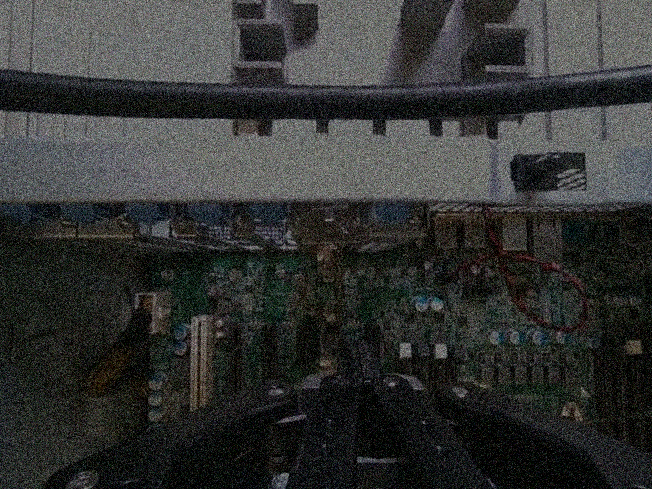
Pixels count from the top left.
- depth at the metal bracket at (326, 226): 0.140 metres
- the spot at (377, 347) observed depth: 0.238 metres
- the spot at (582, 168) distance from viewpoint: 0.102 metres
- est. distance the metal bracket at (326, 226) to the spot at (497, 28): 0.186 metres
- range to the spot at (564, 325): 0.248 metres
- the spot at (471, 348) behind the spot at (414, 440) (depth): 0.165 metres
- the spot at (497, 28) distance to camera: 0.235 metres
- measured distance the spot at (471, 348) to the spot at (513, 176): 0.172 metres
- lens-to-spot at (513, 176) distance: 0.101 metres
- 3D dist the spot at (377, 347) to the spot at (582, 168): 0.162 metres
